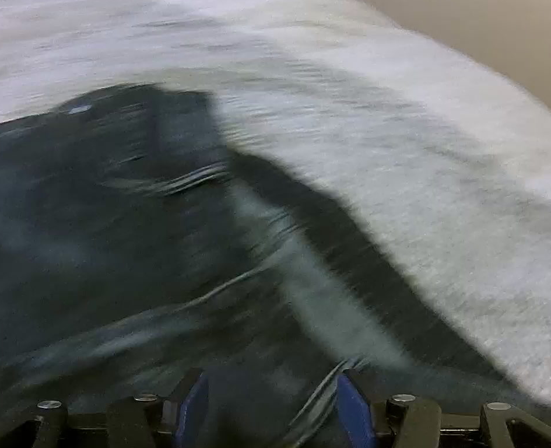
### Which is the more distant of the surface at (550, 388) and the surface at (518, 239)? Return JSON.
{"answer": "surface at (518, 239)"}

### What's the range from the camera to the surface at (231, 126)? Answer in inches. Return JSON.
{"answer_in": 12.9}

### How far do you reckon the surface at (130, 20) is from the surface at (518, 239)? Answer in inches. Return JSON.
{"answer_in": 20.4}

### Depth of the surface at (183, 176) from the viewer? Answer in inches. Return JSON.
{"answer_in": 11.0}

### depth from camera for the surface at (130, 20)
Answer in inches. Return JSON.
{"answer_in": 19.8}

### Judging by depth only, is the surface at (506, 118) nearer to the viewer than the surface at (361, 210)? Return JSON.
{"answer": false}

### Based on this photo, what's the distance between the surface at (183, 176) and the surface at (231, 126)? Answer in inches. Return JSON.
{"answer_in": 2.8}

